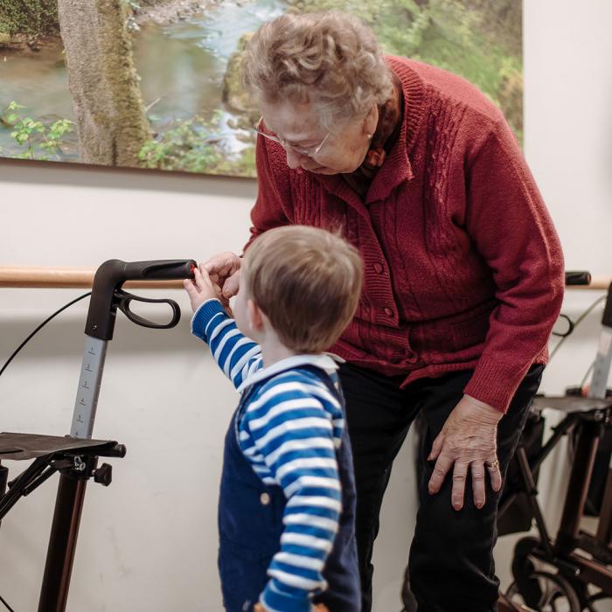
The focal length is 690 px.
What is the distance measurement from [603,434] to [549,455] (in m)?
0.19

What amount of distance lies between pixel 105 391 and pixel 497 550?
4.48 feet

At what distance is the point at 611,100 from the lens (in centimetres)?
224

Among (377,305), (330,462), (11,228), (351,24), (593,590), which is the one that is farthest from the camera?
(593,590)

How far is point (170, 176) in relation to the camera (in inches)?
60.9

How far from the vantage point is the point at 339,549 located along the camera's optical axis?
0.84 m

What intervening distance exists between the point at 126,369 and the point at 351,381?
1.96 feet

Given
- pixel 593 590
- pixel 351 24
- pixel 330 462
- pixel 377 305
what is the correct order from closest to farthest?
pixel 330 462
pixel 351 24
pixel 377 305
pixel 593 590

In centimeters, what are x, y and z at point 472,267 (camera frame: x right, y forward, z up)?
(27, 111, 6)

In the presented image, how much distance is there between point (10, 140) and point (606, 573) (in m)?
1.78

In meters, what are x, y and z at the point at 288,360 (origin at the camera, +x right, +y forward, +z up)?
(-0.02, 0.85, -0.07)

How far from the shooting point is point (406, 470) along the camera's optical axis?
6.42 feet

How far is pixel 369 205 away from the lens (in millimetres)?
1095

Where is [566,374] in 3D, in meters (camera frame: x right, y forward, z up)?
(0.85, 2.26, -0.22)

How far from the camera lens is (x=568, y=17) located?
2.13 meters

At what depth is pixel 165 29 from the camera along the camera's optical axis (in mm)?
1478

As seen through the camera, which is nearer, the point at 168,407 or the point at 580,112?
the point at 168,407

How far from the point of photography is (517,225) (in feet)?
3.40

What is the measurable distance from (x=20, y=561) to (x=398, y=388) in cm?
91

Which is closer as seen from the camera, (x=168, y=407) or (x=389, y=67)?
(x=389, y=67)

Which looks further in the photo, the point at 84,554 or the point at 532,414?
the point at 532,414

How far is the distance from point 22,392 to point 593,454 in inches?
58.9

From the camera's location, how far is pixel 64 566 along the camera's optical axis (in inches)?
44.4
